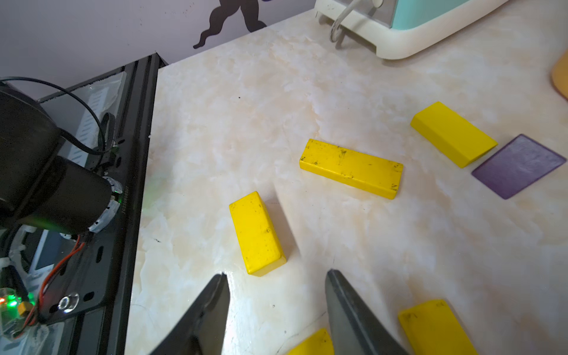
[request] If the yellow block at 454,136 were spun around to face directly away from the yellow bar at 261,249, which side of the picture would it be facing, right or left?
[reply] right
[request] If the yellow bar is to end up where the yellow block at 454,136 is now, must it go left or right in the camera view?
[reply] right
